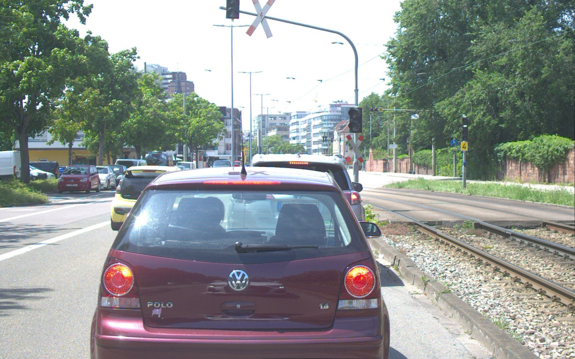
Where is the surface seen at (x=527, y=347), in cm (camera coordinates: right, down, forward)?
(195, 137, 827)

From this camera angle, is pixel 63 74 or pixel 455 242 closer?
pixel 455 242

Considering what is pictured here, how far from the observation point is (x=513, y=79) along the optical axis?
67.1 meters

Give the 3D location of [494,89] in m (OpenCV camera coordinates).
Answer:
(13.94, -5.72, 68.51)

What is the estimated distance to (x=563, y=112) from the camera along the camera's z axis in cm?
6737

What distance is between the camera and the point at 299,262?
5.24 metres

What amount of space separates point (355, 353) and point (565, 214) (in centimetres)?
2264

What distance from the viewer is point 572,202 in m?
31.0

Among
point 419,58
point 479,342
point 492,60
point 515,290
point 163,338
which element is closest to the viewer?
point 163,338

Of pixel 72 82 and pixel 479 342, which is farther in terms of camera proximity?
pixel 72 82

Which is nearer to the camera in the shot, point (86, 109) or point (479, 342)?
point (479, 342)

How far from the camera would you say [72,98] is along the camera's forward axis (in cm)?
6199

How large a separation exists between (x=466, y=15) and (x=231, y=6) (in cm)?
4636

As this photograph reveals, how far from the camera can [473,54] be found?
7143 centimetres

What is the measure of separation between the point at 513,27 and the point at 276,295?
66963 millimetres

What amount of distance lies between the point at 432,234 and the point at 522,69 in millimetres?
47014

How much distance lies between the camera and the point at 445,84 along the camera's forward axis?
74811 millimetres

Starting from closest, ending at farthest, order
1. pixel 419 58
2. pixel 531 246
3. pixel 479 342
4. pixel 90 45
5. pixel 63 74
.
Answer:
pixel 479 342 < pixel 531 246 < pixel 63 74 < pixel 90 45 < pixel 419 58

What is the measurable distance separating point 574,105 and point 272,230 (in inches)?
2636

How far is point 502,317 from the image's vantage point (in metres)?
10.1

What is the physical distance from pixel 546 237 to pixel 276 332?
16.7 metres

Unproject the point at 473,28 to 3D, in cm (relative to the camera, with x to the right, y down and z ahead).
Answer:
(1351, -1056, 7394)

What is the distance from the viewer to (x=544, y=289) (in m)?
12.4
